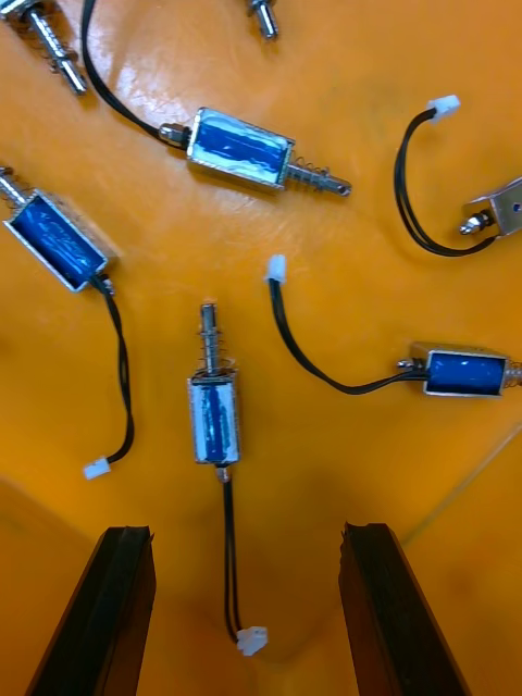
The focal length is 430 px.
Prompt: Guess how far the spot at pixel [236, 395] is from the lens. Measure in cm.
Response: Roughly 15.2 centimetres from the viewpoint.

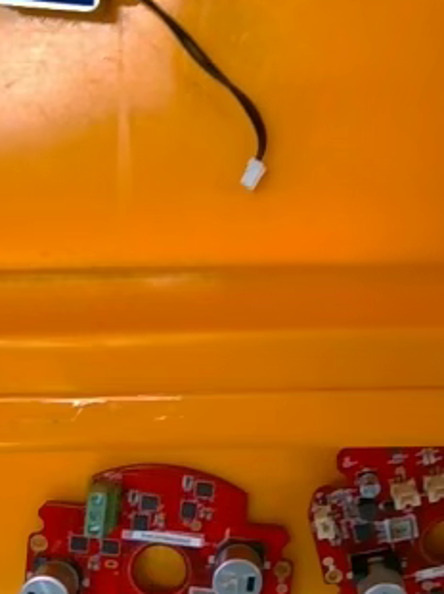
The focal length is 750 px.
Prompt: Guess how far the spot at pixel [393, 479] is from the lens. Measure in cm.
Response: Roughly 23.7 centimetres from the viewpoint.

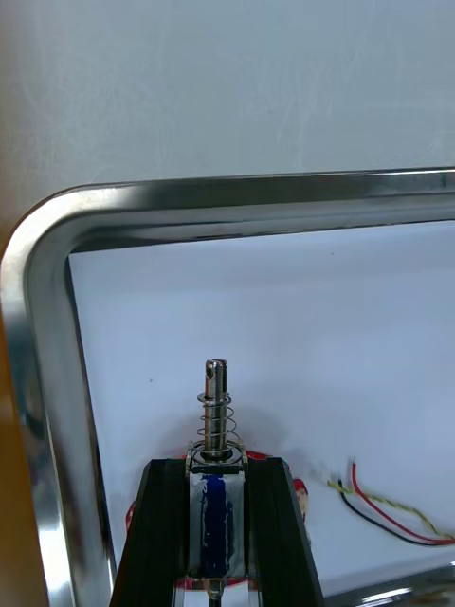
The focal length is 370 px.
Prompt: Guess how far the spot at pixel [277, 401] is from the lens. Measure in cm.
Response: Roughly 19.2 centimetres from the viewpoint.

